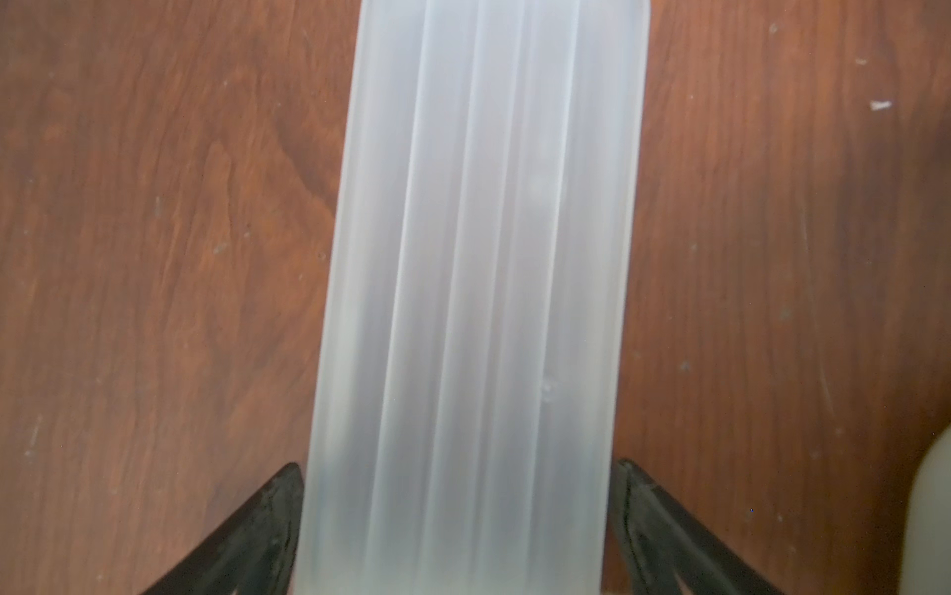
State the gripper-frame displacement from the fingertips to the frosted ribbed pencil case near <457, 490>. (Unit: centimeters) Left: 0.1 centimetres, down: 0.3 centimetres, back: 0.0 centimetres.
